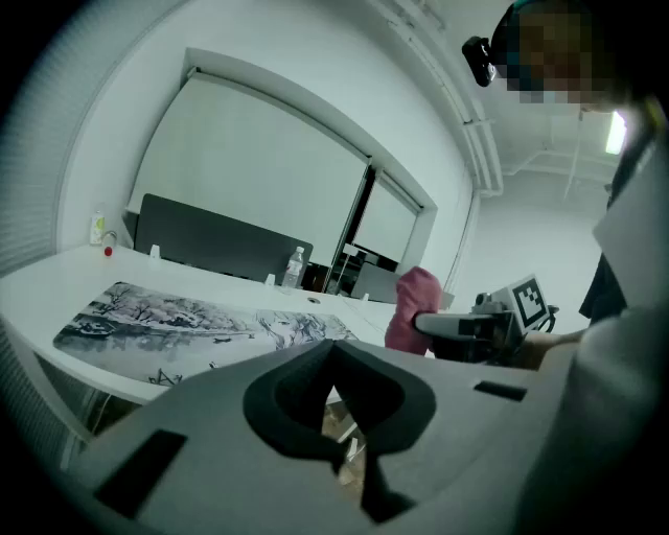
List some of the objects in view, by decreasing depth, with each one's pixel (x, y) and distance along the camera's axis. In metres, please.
white roller blind: [386, 227], 1.374 m
dark gray desk divider: [379, 283], 1.107 m
clear plastic water bottle: [295, 264], 0.691 m

